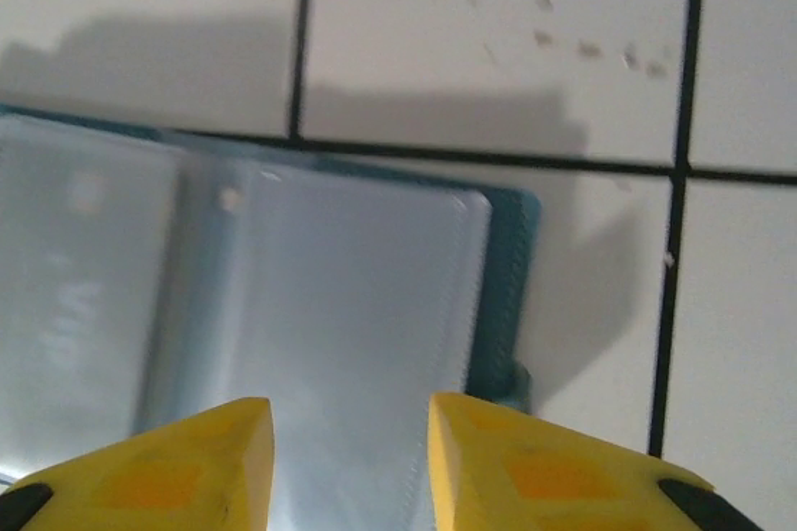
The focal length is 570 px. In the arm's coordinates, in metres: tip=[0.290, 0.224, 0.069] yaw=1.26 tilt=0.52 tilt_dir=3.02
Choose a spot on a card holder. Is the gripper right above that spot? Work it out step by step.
Card holder: pixel (236, 298)
Spot straight below the gripper: (370, 357)
Error right in the picture ≈ -0.036 m
Error up in the picture ≈ 0.016 m
Picture right, in the arm's axes = (cos(yaw), sin(yaw)) = (cos(1.26), sin(1.26)) = (0.306, 0.952)
Picture up, in the arm's axes = (-sin(yaw), cos(yaw)) = (-0.952, 0.306)
Move = error right × picture right + error up × picture up = -0.036 × (0.306, 0.952) + 0.016 × (-0.952, 0.306) = (-0.026, -0.029) m
Target = tip + move = (0.290, 0.224) + (-0.026, -0.029) = (0.264, 0.195) m
Length of the move = √((-0.026)² + (-0.029)²) = 0.039 m
Lined up (within 0.02 m)? 0.039 ≥ 0.02, so no
